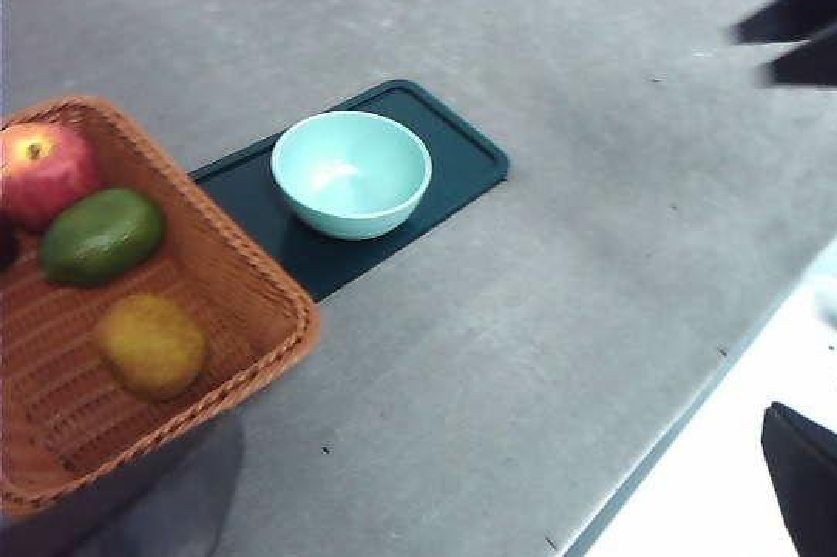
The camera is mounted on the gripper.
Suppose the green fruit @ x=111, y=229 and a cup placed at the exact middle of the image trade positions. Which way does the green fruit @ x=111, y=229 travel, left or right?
right
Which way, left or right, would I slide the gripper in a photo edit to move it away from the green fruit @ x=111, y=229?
right
